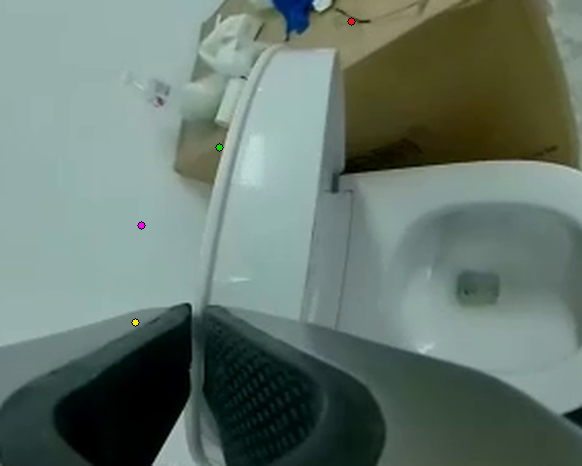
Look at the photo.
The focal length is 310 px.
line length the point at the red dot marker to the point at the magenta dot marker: 0.663 metres
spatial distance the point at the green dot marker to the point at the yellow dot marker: 0.585 metres
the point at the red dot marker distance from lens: 0.392 metres
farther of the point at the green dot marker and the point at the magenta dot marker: The point at the magenta dot marker
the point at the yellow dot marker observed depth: 0.094 metres
